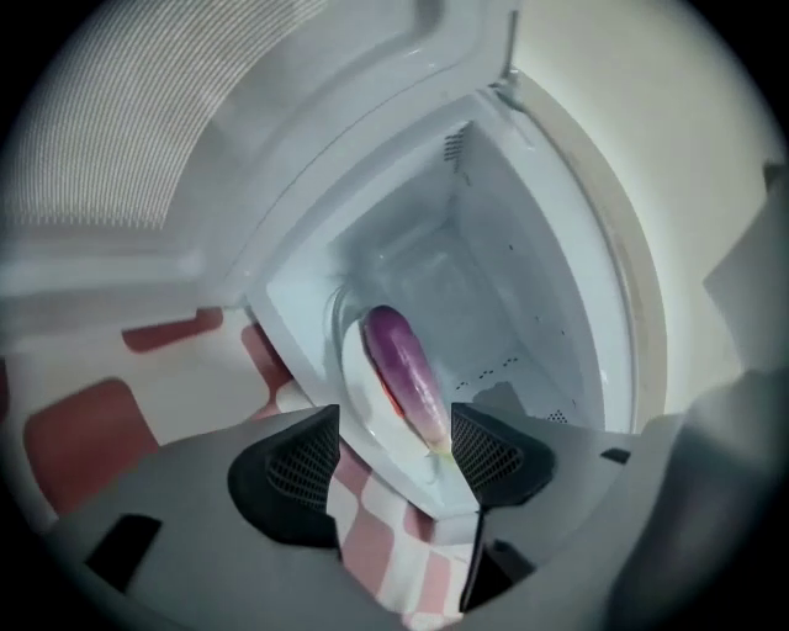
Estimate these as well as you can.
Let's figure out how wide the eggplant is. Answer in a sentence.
My estimate is 41 millimetres.

